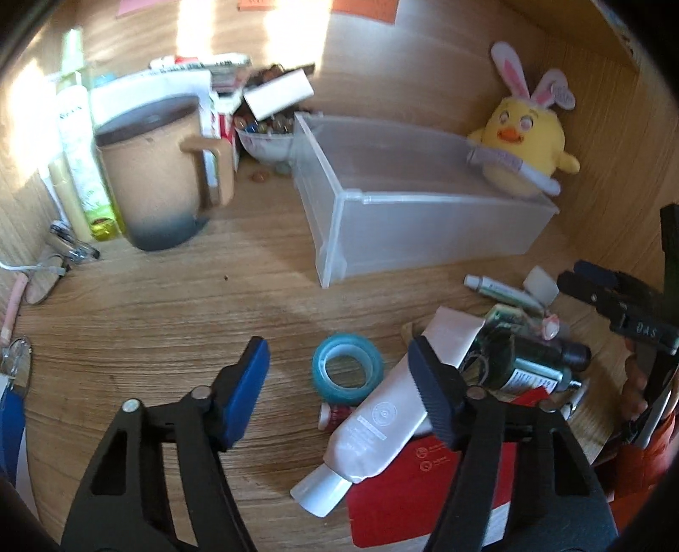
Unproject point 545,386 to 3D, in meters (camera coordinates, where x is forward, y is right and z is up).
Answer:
(0.113, 0.129, -0.070)

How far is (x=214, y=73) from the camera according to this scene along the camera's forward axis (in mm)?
153

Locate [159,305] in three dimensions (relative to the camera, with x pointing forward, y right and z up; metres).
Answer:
(0.153, -0.128, -0.022)

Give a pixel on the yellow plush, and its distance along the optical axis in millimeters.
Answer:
(526, 136), 273 millimeters

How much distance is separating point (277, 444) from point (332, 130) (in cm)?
27.8

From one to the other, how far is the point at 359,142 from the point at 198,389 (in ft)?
0.908

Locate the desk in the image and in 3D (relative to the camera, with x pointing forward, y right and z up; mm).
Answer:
[149,323], at (143, -132, -34)

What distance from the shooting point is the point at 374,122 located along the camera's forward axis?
0.249 meters

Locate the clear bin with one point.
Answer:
(425,221)

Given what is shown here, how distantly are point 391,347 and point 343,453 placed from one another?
0.079 meters

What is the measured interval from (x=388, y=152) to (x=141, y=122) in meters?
0.258

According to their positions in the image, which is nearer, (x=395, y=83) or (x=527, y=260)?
(x=527, y=260)

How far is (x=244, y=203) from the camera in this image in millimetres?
240

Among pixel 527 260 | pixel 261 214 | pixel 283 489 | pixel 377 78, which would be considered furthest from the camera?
pixel 377 78

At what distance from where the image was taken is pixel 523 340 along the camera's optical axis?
12.9cm

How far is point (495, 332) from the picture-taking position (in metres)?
0.148

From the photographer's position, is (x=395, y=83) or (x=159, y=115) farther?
(x=395, y=83)

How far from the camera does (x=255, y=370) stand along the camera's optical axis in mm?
89

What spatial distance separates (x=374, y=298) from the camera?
0.187 meters

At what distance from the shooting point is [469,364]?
0.490 ft
